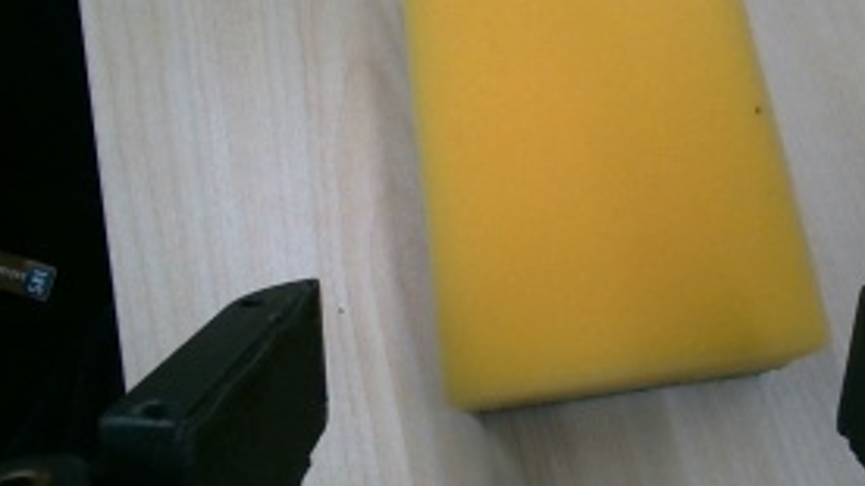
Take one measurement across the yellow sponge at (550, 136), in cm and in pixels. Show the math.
Physical span: about 6.8 cm
Edge pixels: (421, 154), (769, 108)
Apparent span = sqrt((769 - 421)^2 + (154 - 108)^2) = 351 px
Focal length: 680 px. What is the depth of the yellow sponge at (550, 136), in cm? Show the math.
Depth = focal length * physical span / apparent span = 680 * 6.8 / 351 = 13.2 cm
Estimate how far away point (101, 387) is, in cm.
25.3
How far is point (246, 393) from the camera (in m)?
0.07
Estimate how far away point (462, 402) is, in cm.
12.4
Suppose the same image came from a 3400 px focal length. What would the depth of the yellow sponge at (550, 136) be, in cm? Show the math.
Depth = focal length * physical span / apparent span = 3400 * 6.8 / 351 = 65.9 cm
